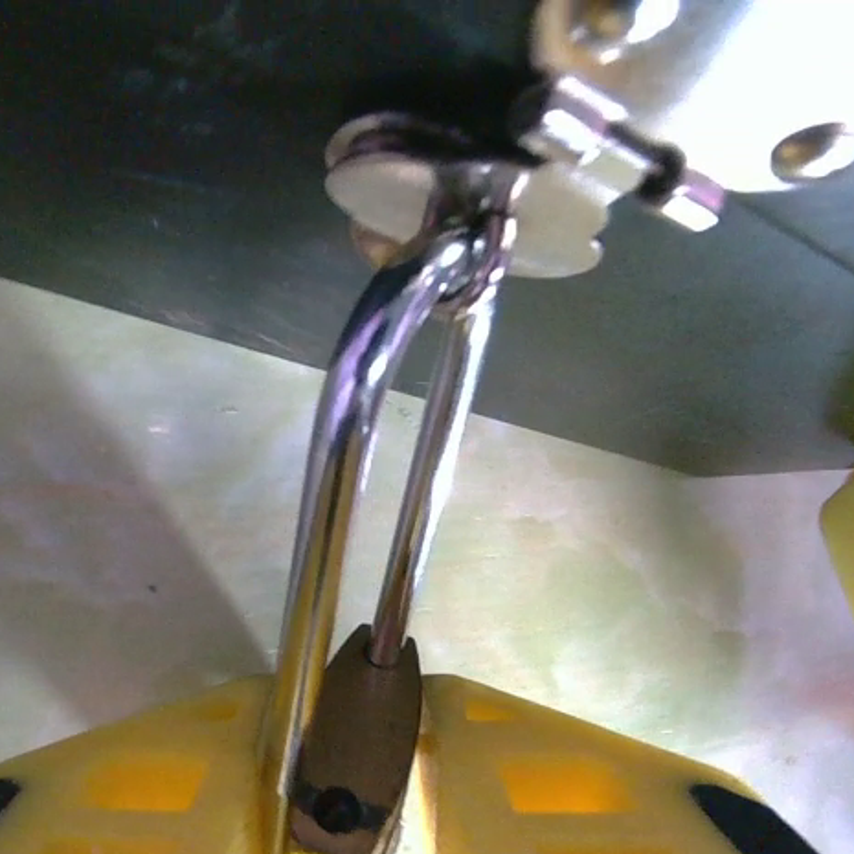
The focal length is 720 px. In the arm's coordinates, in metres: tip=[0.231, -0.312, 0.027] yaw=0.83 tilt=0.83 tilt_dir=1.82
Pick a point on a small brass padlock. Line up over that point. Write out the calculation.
Small brass padlock: at (364, 753)
Spot straight below the gripper: (349, 665)
Offset right in the image ≈ -0.008 m, after correcting for the viewing angle (in raw pixels, the point is right of the landing spot)
Offset up in the image ≈ -0.006 m
Image right, in the arm's axes = (cos(yaw), sin(yaw)) = (cos(0.83), sin(0.83)) = (0.675, 0.738)
Image up, in the arm's axes = (-sin(yaw), cos(yaw)) = (-0.738, 0.675)
Move = offset right × image right + offset up × image up = -0.008 × (0.675, 0.738) + (-0.006) × (-0.738, 0.675) = (-0.001, -0.010) m
New position = tip + move = (0.231, -0.312) + (-0.001, -0.010) = (0.230, -0.322) m
Length of the move = √((-0.001)² + (-0.010)²) = 0.010 m
Lined up to begin with (within 0.02 m)? 0.010 < 0.02, so yes
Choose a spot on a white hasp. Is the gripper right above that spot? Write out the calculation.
White hasp: at (526, 193)
Spot straight below the gripper: (349, 665)
Offset right in the image ≈ -0.013 m, after correcting for the viewing angle (in raw pixels, the point is right of the landing spot)
Offset up in the image ≈ 0.042 m
Image right, in the arm's axes = (cos(yaw), sin(yaw)) = (cos(0.83), sin(0.83)) = (0.675, 0.738)
Image up, in the arm's axes = (-sin(yaw), cos(yaw)) = (-0.738, 0.675)
Move = offset right × image right + offset up × image up = -0.013 × (0.675, 0.738) + 0.042 × (-0.738, 0.675) = (-0.040, 0.019) m
New position = tip + move = (0.231, -0.312) + (-0.040, 0.019) = (0.191, -0.293) m
Length of the move = √((-0.040)² + 0.019²) = 0.044 m
Lined up (within 0.02 m)? 0.044 ≥ 0.02, so no
